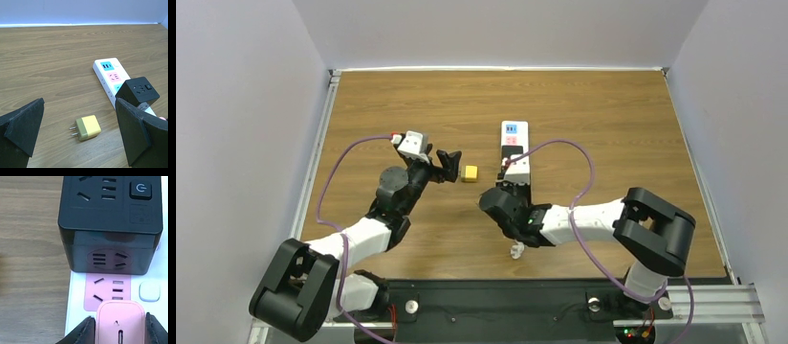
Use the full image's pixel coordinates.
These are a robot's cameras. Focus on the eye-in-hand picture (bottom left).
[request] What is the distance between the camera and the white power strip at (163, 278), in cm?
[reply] About 17.8 cm from the camera.
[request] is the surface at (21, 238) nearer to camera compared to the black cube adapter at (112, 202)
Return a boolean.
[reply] False
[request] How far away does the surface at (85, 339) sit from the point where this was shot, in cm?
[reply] Its depth is about 11.4 cm.
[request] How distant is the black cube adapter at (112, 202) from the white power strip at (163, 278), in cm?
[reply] ~7.1 cm
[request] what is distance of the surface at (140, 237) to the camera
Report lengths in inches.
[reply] Roughly 5.2 in.
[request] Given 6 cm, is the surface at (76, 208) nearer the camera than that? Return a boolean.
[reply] False
